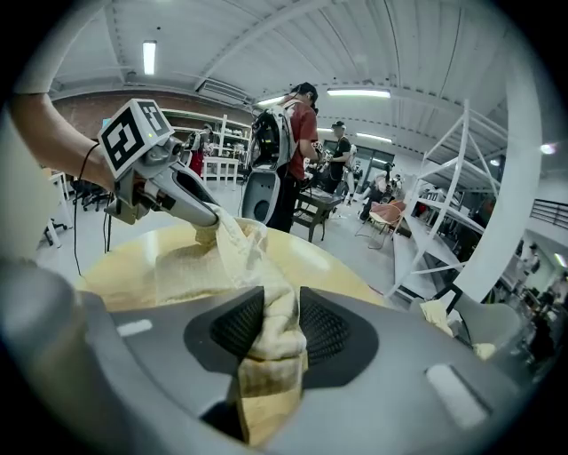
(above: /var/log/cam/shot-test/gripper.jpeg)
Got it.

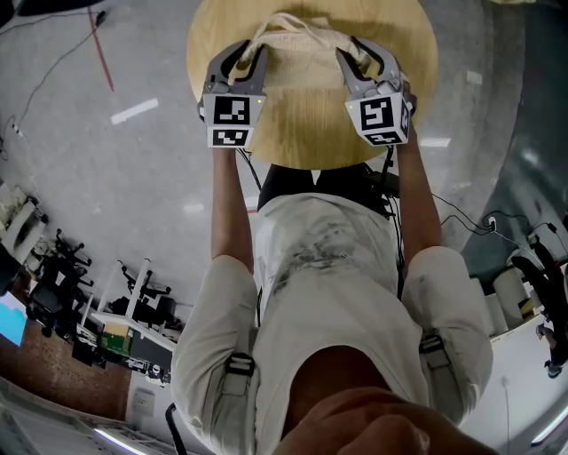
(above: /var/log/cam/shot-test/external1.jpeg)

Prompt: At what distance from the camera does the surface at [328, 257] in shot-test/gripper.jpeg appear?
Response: 12.1 in.

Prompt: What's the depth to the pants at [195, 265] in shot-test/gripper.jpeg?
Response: 7.2 in.

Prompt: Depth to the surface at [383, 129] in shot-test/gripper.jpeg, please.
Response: 122.8 in.

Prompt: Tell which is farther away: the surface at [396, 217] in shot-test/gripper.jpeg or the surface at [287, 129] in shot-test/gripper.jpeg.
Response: The surface at [396, 217] in shot-test/gripper.jpeg.

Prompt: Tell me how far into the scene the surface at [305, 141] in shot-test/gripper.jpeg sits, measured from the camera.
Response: 29.9 in.

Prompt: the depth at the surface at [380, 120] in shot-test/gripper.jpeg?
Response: 108.2 in.

